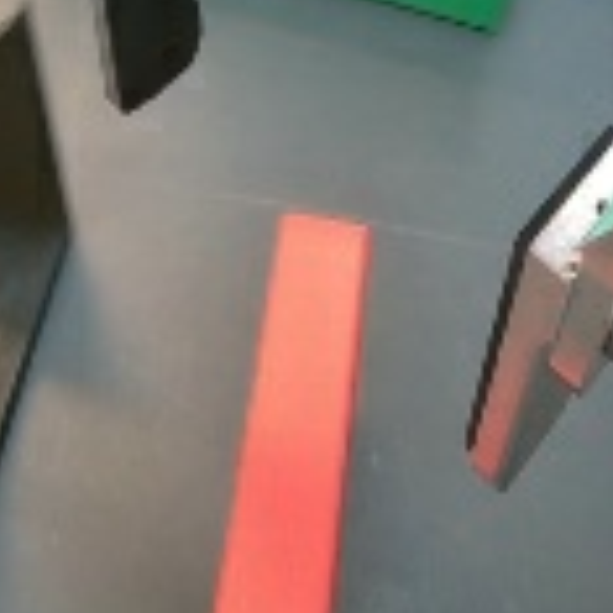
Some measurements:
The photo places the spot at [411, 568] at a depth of 243 mm.
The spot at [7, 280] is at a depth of 279 mm.
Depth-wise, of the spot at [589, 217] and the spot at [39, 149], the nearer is the spot at [589, 217].
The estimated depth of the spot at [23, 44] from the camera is 246 mm.
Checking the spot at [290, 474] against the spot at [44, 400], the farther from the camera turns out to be the spot at [44, 400].
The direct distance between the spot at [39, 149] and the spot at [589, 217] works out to 204 mm.
